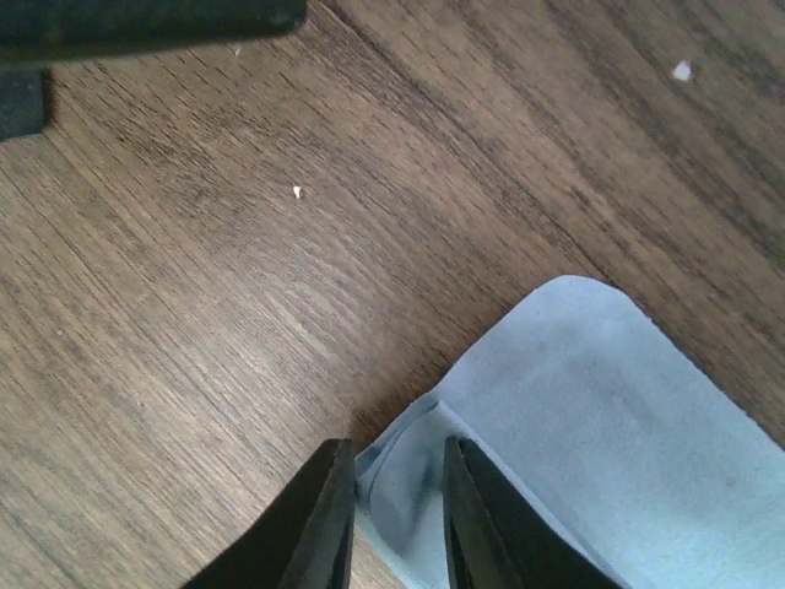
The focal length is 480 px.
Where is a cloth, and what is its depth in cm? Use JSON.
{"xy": [615, 436], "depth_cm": 9.3}
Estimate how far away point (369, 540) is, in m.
0.102
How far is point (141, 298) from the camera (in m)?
0.102
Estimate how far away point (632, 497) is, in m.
0.094
